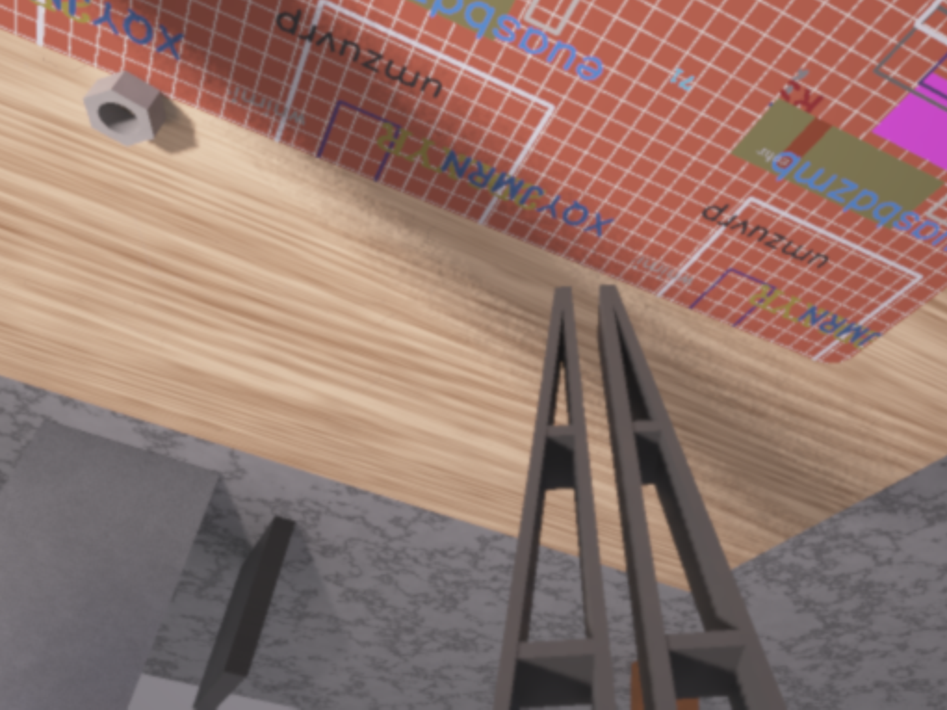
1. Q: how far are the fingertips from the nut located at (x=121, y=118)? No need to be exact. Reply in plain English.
approx 0.39 meters
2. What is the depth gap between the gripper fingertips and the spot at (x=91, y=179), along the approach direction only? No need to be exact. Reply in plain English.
Roughly 0.31 meters.
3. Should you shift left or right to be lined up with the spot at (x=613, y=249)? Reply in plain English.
Right, that's it.
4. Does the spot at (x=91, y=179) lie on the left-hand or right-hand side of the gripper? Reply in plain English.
From what I can see, left.
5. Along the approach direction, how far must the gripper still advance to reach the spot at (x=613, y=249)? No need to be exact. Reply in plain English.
Still 0.27 meters.
